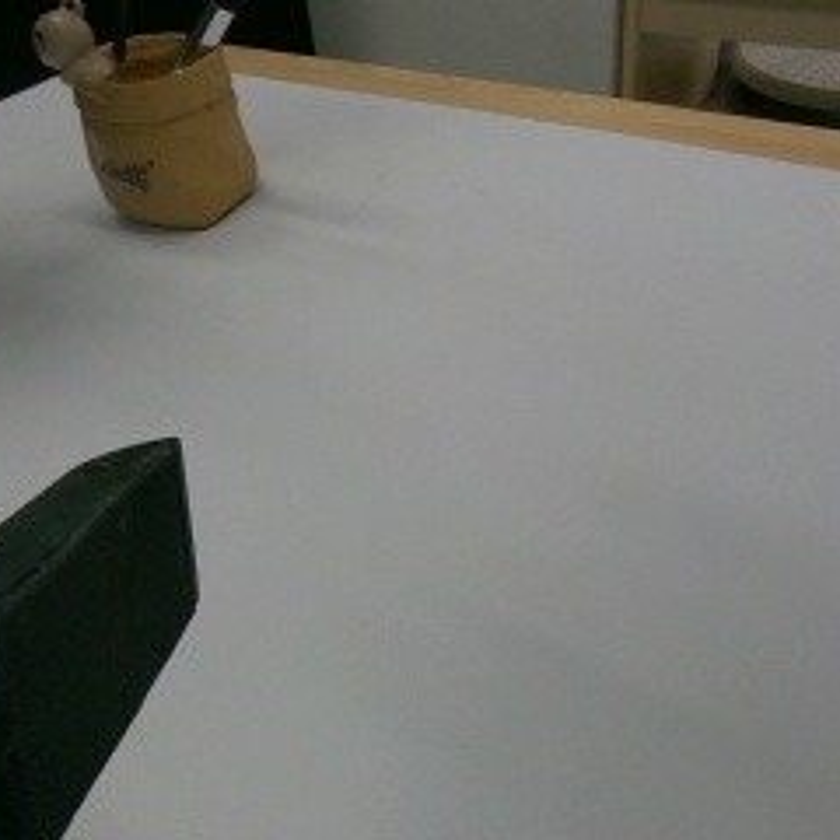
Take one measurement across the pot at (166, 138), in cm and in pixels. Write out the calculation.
Real size ≈ 7.7 cm
Edges: (87, 156), (235, 112)
Size in the image = sqrt((235 - 87)^2 + (156 - 112)^2) = 154 px
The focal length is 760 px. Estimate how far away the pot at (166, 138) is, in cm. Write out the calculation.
Distance = focal length * real size / size in the image = 760 * 7.7 / 154 = 38.0 cm
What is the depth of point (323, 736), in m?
0.196
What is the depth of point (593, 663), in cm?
20.5
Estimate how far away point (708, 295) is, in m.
0.321
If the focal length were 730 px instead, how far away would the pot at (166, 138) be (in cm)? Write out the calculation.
Distance = focal length * real size / size in the image = 730 * 7.7 / 154 = 36.5 cm
